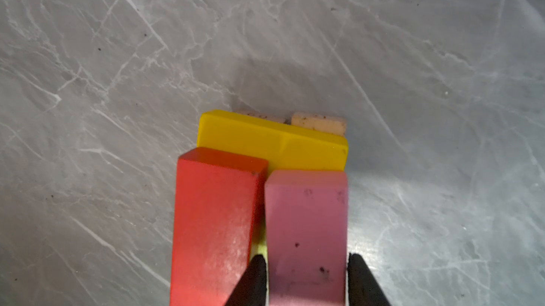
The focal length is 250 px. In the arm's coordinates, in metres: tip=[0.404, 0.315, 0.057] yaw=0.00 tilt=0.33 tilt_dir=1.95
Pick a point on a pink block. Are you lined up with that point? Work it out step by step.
Pink block: at (306, 197)
Going straight down, the gripper lands at: (304, 268)
Offset right in the image ≈ 0.002 m
Offset up in the image ≈ 0.029 m
Image right, in the arm's axes = (cos(yaw), sin(yaw)) = (cos(0.00), sin(0.00)) = (1.000, 0.000)
Image up, in the arm's axes = (-sin(yaw), cos(yaw)) = (0.000, 1.000)
Move = offset right × image right + offset up × image up = 0.002 × (1.000, 0.000) + 0.029 × (0.000, 1.000) = (0.002, 0.029) m
Target = tip + move = (0.404, 0.315) + (0.002, 0.029) = (0.406, 0.344) m
Distance to move = √(0.002² + 0.029²) = 0.029 m
Lined up (within 0.02 m)? 0.029 ≥ 0.02, so no
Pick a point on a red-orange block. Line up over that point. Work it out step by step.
Red-orange block: at (219, 178)
Going straight down, the gripper lands at: (304, 268)
Offset right in the image ≈ -0.029 m
Offset up in the image ≈ 0.033 m
Image right, in the arm's axes = (cos(yaw), sin(yaw)) = (cos(0.00), sin(0.00)) = (1.000, 0.000)
Image up, in the arm's axes = (-sin(yaw), cos(yaw)) = (0.000, 1.000)
Move = offset right × image right + offset up × image up = -0.029 × (1.000, 0.000) + 0.033 × (0.000, 1.000) = (-0.029, 0.033) m
Target = tip + move = (0.404, 0.315) + (-0.029, 0.033) = (0.375, 0.348) m
Distance to move = √((-0.029)² + 0.033²) = 0.044 m
Already lined up (within 0.02 m)? 0.044 ≥ 0.02, so no
